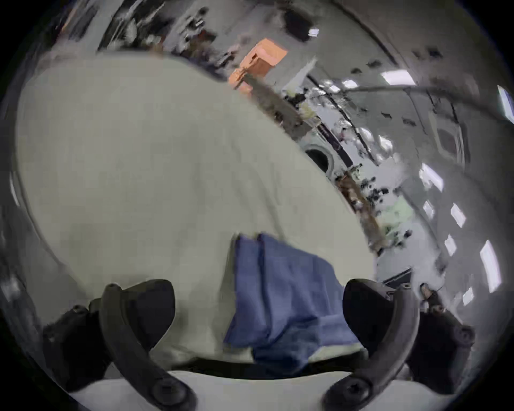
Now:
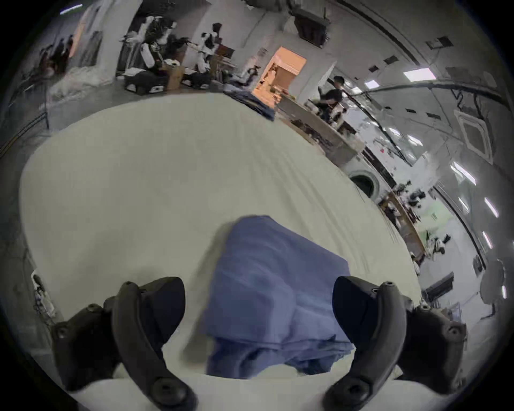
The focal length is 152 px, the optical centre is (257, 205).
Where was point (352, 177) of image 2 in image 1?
[307, 152]
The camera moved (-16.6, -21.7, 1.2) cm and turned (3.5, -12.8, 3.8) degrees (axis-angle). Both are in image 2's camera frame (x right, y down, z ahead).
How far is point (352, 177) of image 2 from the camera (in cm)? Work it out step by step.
Same point in image 1: (307, 152)
Lens distortion: too large to triangulate
Estimated depth ≈ 131.4 cm
